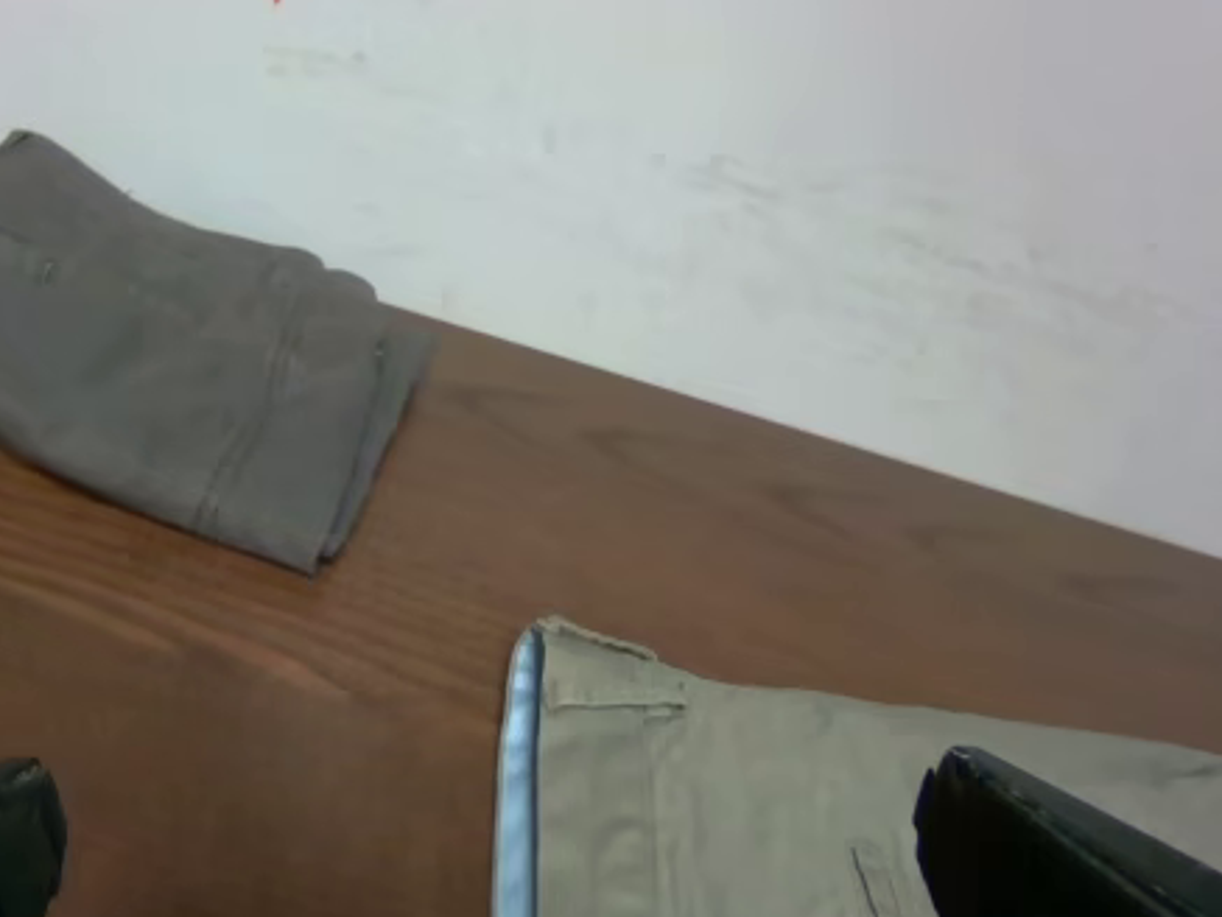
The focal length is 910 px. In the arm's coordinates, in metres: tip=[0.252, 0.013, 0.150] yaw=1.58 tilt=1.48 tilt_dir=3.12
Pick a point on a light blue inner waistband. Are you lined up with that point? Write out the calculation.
Light blue inner waistband: pixel (515, 814)
Going straight down, the gripper lands: below the image
Gap right in the image ≈ 0.055 m
Gap up in the image ≈ 0.126 m
Image right, in the arm's axes = (cos(yaw), sin(yaw)) = (cos(1.58), sin(1.58)) = (-0.009, 1.000)
Image up, in the arm's axes = (-sin(yaw), cos(yaw)) = (-1.000, -0.009)
Move = gap right × image right + gap up × image up = 0.055 × (-0.009, 1.000) + 0.126 × (-1.000, -0.009) = (-0.126, 0.054) m
Goal = tip + move = (0.252, 0.013) + (-0.126, 0.054) = (0.126, 0.067) m
Distance to move = √((-0.126)² + 0.054²) = 0.137 m
Lined up (within 0.02 m)? 0.137 ≥ 0.02, so no
